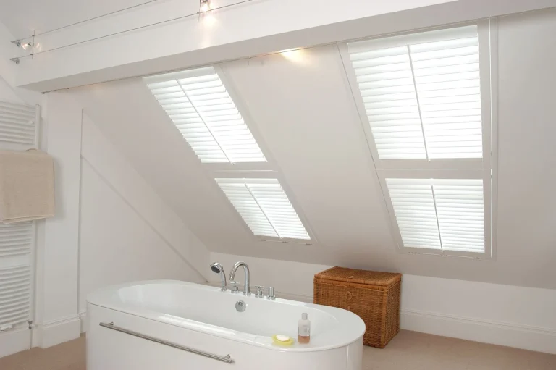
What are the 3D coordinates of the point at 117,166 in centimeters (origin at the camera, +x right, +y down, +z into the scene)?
(-149, -17, 427)

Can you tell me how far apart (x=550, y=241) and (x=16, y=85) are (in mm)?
4090

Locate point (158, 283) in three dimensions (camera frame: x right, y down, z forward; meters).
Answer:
(-0.91, 0.75, 3.49)

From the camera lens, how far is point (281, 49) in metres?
2.54

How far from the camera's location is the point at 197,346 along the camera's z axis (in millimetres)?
2482

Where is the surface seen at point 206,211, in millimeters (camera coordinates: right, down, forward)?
(-705, 258, 4543)

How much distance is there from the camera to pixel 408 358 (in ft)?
11.3

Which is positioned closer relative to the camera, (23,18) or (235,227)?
(23,18)

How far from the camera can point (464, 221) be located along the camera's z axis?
11.0ft

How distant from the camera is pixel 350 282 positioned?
3836 mm

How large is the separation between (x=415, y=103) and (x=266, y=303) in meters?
1.58

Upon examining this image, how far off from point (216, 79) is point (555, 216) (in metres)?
2.46

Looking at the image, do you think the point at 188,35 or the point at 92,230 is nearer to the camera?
the point at 188,35

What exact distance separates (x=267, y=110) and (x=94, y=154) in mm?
1786

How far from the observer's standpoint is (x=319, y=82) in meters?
2.84

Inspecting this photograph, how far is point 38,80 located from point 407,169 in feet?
8.96

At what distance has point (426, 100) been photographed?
2.72 metres

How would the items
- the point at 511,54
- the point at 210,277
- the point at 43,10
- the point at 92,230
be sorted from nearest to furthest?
the point at 511,54
the point at 43,10
the point at 92,230
the point at 210,277

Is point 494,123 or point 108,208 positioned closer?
point 494,123

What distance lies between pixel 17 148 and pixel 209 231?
6.68 ft

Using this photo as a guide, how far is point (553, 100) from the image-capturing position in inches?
96.0

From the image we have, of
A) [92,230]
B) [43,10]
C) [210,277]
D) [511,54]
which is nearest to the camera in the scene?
[511,54]

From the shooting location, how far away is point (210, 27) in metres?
2.54
